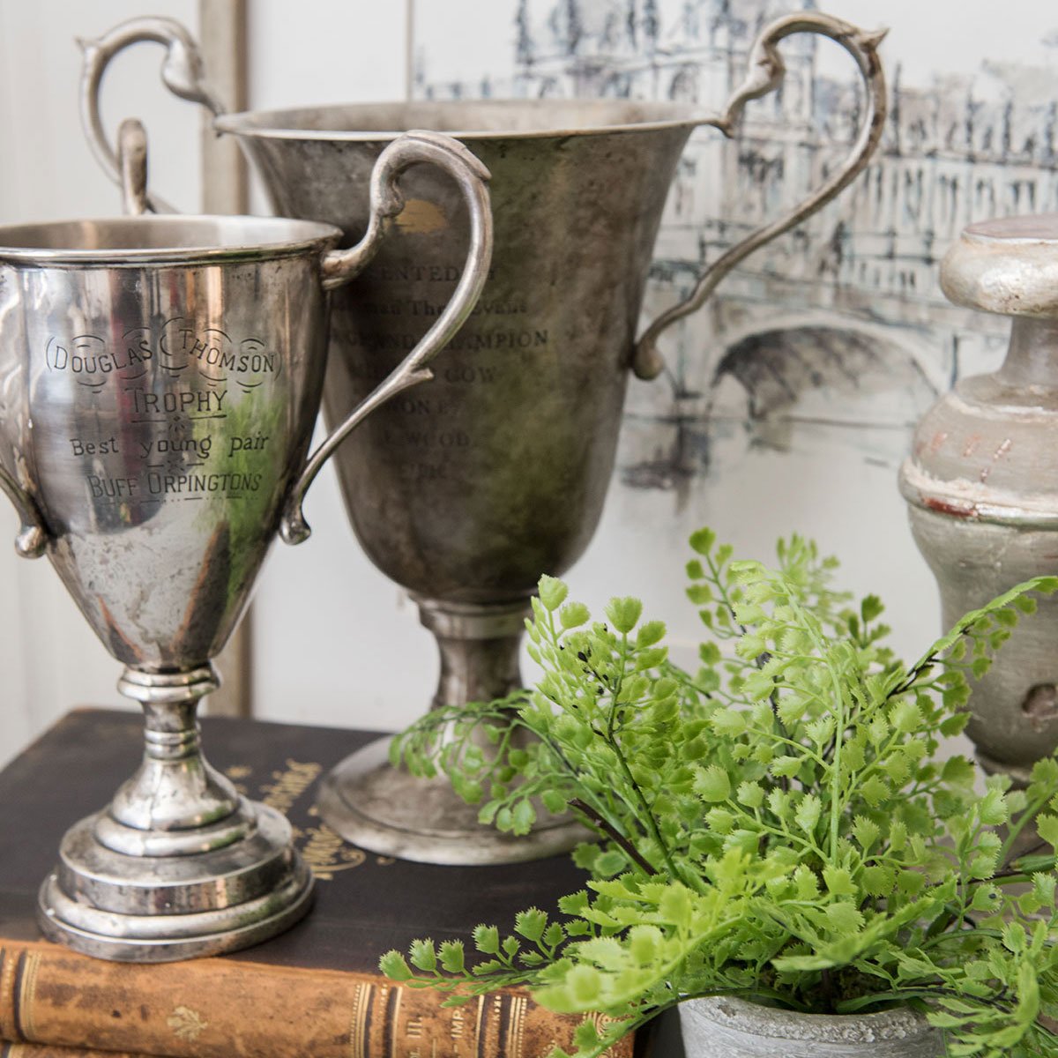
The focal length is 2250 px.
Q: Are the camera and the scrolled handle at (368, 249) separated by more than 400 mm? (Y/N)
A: Y.
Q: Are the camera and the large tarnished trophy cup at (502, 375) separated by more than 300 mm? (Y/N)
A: Y.
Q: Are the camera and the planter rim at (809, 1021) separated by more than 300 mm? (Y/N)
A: Y.
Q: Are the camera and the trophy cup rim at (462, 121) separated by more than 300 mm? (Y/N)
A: Y.
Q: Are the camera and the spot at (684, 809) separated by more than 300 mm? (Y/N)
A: Y.
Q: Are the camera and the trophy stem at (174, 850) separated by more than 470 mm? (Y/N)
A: Y.
